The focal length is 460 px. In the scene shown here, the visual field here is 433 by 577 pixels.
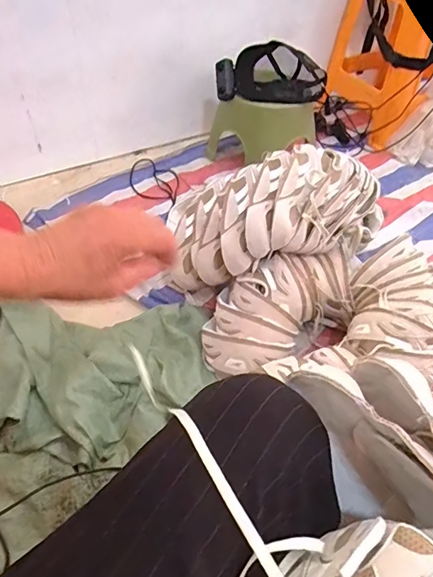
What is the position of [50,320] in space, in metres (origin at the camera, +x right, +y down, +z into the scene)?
(-0.368, 0.071, 1.010)

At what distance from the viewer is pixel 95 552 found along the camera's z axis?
1.058 ft

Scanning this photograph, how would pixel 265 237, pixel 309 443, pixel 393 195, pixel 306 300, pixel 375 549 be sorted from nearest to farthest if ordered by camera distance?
pixel 375 549
pixel 309 443
pixel 265 237
pixel 306 300
pixel 393 195

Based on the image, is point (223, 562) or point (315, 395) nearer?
point (223, 562)

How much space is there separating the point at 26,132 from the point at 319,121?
98.2cm

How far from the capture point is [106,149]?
164.7 cm

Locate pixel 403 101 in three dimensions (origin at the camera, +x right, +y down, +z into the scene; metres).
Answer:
(0.591, -0.591, 1.442)

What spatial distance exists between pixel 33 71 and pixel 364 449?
4.351ft

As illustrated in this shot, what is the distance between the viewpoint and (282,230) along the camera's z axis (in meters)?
0.827

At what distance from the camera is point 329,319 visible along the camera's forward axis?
0.996m

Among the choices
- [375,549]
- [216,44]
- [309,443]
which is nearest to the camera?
[375,549]

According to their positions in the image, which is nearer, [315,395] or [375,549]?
[375,549]

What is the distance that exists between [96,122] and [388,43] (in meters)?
0.965

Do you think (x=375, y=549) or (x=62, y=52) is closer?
(x=375, y=549)

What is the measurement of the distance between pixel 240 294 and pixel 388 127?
0.995m

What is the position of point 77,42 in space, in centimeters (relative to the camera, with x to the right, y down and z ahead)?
(-41.6, -73.8, 137.0)

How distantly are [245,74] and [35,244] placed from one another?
44.66 inches

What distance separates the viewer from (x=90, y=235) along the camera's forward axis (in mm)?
334

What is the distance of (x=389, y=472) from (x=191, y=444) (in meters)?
0.225

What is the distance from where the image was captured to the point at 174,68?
1.523 m

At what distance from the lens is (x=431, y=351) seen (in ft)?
2.614

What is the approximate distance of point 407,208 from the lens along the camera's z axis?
131.5 centimetres

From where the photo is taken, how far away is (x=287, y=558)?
37.3 centimetres
